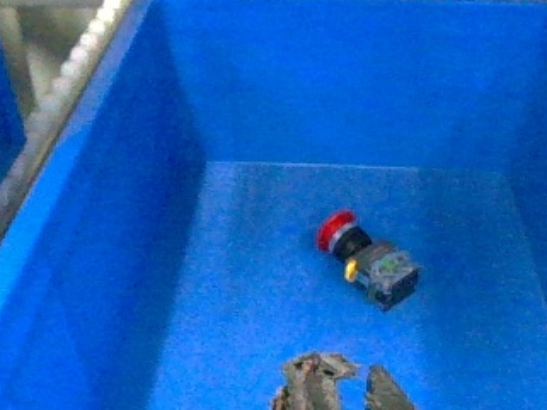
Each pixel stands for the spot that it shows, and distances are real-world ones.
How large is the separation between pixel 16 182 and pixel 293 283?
0.801ft

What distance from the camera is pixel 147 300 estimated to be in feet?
1.738

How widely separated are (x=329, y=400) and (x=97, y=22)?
0.709 meters

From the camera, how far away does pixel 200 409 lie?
45.2 centimetres

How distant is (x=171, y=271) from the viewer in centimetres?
55.8

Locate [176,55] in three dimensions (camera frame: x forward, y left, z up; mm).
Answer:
(620, 87, 134)

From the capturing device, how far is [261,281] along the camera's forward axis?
21.64 inches

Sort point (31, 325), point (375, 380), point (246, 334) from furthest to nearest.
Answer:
point (246, 334) → point (31, 325) → point (375, 380)

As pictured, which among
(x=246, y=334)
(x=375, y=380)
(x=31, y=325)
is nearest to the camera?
(x=375, y=380)

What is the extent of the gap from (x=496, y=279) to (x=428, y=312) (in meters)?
0.069

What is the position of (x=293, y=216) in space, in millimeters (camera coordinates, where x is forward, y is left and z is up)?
(610, -19, -11)

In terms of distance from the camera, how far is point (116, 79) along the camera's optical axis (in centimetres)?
50.7

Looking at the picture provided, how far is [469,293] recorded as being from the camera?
530mm

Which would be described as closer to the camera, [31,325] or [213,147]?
[31,325]

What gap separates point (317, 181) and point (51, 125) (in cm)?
24.6

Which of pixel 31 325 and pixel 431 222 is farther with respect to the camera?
pixel 431 222

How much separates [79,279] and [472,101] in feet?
1.272

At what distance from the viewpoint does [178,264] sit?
1.856 ft

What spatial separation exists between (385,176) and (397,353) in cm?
21.7

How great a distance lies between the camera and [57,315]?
37.8 cm

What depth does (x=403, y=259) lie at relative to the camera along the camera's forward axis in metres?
0.525

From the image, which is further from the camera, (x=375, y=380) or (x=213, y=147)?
(x=213, y=147)

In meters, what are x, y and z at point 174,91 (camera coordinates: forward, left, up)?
(0.624, 0.089, 0.103)
